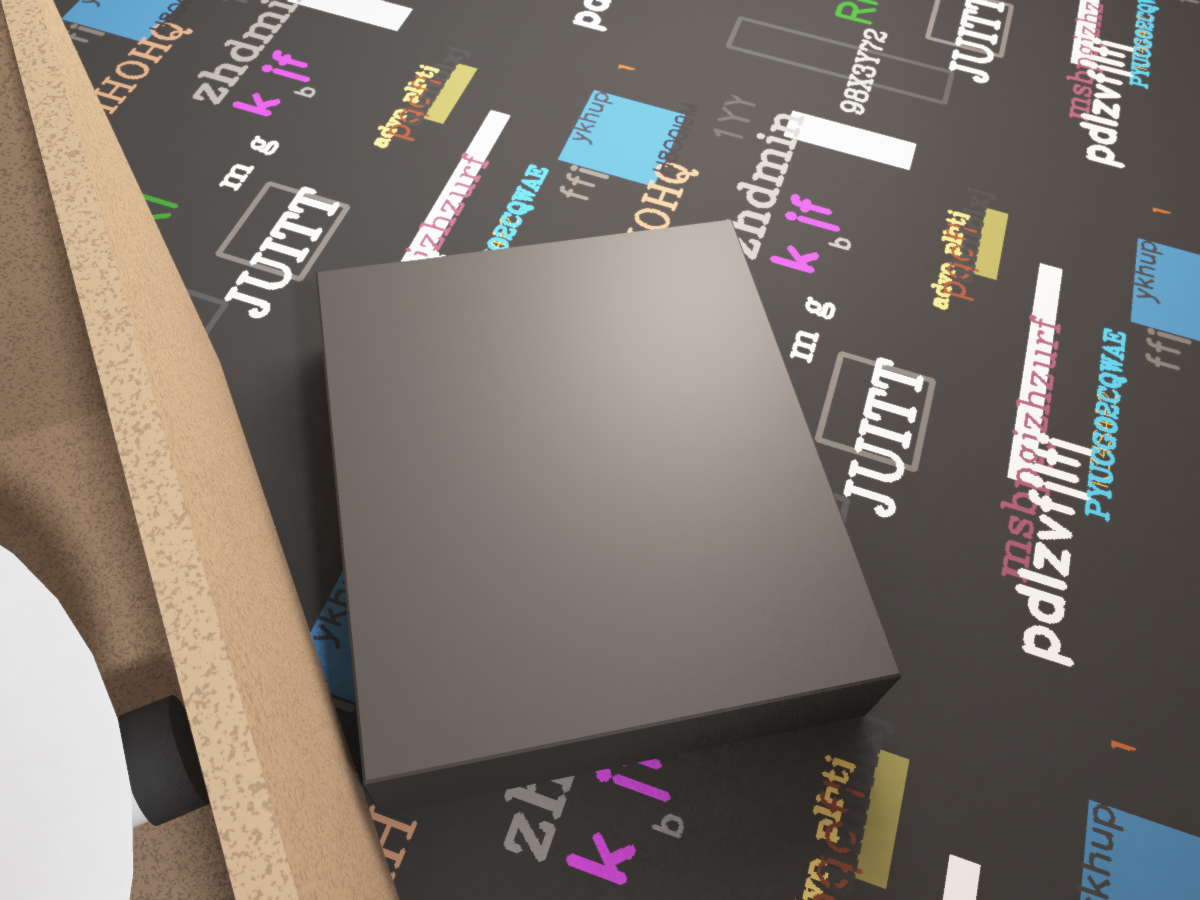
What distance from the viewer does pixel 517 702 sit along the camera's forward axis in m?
0.275

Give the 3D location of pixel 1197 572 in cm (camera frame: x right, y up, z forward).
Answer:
(20.5, -4.2, 35.0)

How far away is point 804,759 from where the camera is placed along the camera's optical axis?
311 mm

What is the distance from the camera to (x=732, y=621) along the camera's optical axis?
0.290 m

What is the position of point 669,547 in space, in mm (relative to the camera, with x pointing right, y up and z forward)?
(21, -29, 301)

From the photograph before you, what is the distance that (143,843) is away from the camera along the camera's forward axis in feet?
0.941

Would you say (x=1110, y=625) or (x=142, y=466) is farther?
(x=1110, y=625)

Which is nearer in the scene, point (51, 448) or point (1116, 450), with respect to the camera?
point (51, 448)

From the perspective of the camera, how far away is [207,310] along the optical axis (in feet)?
1.270

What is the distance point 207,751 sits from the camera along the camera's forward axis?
138 millimetres

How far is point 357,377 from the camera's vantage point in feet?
1.073

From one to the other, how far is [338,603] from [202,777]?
7.4cm

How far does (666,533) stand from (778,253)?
0.163 m

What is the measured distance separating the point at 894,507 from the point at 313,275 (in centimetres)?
23.6

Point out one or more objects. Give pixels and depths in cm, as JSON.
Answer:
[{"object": "box", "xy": [581, 515], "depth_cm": 30.5}]

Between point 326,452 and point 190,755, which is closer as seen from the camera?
point 190,755

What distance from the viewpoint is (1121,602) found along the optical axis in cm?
34.3

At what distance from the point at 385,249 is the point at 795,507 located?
20.0cm
